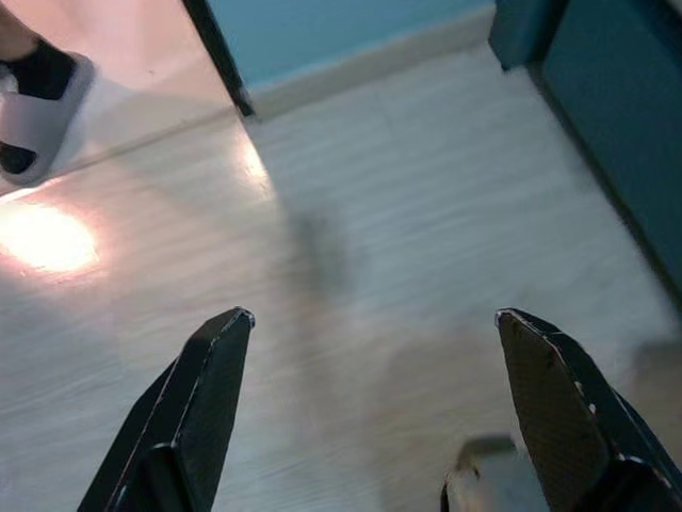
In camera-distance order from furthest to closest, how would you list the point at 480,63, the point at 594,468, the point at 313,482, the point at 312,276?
the point at 480,63 → the point at 312,276 → the point at 313,482 → the point at 594,468

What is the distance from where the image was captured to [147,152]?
2.496 feet

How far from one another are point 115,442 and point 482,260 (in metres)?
0.596

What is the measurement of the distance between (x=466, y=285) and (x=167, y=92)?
637 millimetres

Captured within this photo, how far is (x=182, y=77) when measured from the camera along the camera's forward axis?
80.9 cm

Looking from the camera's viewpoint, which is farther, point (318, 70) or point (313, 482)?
point (318, 70)

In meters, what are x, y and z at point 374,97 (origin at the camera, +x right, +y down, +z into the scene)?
(0.050, -0.274, 0.752)

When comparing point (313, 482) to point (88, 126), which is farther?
point (88, 126)

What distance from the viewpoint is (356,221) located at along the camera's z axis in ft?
2.168

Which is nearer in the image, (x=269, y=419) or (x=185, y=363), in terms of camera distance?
(x=185, y=363)

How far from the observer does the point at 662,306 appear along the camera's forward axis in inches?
22.29

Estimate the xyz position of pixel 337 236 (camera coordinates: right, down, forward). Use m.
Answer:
(-0.012, -0.029, 0.655)

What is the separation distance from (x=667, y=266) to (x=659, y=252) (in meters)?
0.020

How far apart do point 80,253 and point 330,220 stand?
40.8 cm

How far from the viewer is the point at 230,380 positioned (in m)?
0.093

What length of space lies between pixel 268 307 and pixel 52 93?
0.556 meters

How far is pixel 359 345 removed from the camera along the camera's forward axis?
58.9 cm

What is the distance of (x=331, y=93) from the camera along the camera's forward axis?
0.746 m

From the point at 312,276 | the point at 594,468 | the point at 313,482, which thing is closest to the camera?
the point at 594,468

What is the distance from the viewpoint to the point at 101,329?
636mm

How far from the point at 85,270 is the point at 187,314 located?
19.4 centimetres

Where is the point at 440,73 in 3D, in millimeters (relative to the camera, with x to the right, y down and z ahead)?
(169, -323, 766)

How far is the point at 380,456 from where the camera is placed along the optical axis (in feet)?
1.753
